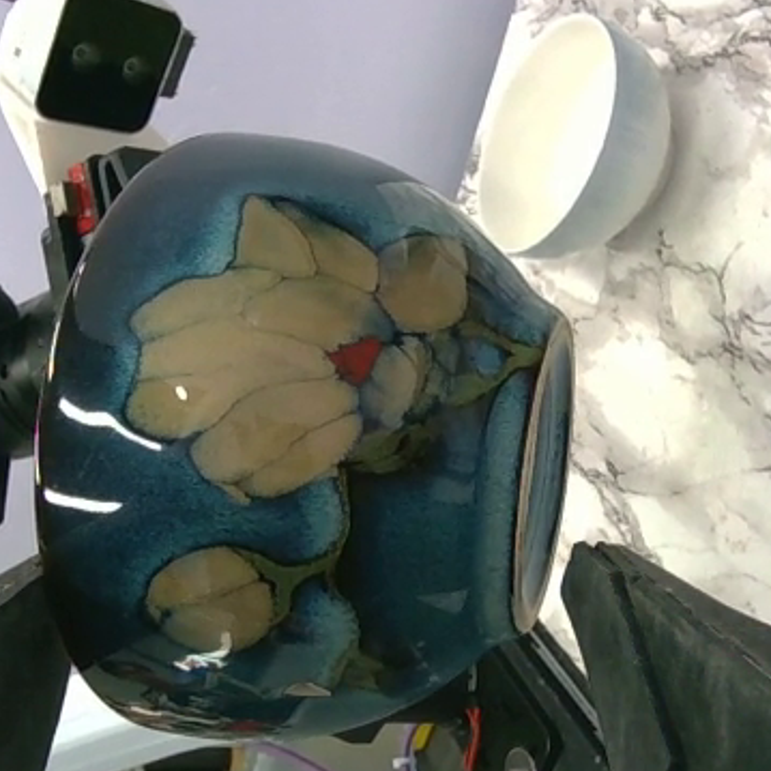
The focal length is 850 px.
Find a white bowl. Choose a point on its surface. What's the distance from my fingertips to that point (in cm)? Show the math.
Where the fingertips would meet: pixel (338, 567), depth ~ 14.9 cm
White bowl: pixel (576, 134), depth ~ 45.3 cm
Forward = object depth - fingertip depth = 45.3 - 14.9 = 30.4 cm
Right of the fingertips ~ 11.6 cm
Down from the fingertips ~ -19.4 cm
Distance = sqrt(forward**2 + right**2 + down**2) = sqrt(30.4**2 + 11.6**2 + (-19.4)**2) = 37.9 cm
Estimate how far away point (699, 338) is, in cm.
39.6
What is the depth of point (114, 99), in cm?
26.2
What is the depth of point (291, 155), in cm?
13.6
